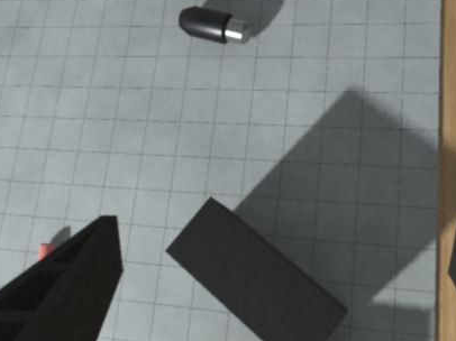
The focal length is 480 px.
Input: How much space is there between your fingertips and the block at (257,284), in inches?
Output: 3.7 in.
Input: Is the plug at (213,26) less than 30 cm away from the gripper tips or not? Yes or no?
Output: Yes.
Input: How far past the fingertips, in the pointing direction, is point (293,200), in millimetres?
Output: 133 mm.
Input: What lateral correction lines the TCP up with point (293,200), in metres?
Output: Right 0.014 m.
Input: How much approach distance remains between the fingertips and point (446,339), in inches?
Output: 3.1 in.
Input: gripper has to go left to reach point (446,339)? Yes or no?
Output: No.
